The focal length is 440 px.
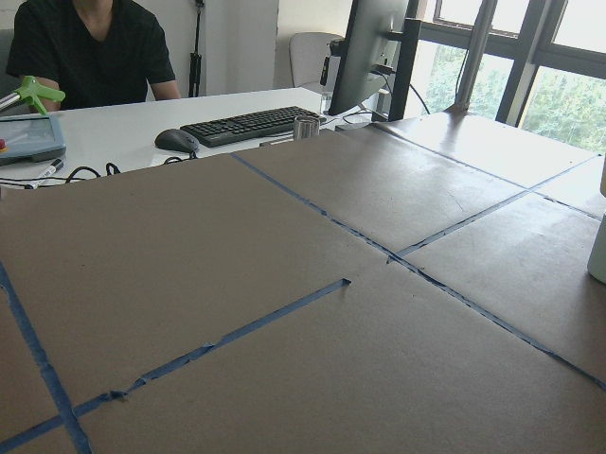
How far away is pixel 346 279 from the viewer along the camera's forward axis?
1.694 ft

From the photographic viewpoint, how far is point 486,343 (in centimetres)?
44.5

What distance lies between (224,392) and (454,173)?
2.129 ft

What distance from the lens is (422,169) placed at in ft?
2.794

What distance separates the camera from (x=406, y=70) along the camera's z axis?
1.102m

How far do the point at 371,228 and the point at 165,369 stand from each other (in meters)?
0.353

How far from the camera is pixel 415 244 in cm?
60.3

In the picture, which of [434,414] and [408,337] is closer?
[434,414]

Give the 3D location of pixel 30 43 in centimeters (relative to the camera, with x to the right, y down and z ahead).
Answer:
(-76.7, -52.3, 123.2)

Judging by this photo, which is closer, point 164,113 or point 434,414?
point 434,414

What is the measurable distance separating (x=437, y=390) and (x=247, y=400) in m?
0.167

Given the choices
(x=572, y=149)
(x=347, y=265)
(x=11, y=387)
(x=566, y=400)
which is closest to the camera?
(x=11, y=387)

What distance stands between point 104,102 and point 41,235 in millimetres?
1018

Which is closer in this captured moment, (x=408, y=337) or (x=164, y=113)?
(x=408, y=337)

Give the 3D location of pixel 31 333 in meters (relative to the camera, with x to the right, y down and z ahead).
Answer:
(-0.246, 0.094, 0.398)

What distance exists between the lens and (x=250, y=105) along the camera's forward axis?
142.5cm

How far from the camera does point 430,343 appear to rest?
43.7 centimetres

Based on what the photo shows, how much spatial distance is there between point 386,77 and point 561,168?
494mm

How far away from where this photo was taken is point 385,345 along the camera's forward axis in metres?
0.429

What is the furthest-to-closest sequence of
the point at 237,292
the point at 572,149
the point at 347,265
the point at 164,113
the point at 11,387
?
the point at 164,113
the point at 572,149
the point at 347,265
the point at 237,292
the point at 11,387

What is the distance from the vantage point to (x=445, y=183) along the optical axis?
0.801m

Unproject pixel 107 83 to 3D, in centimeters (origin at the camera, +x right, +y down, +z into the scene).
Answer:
(-61.9, -46.2, 139.1)

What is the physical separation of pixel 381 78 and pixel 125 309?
93.6 cm
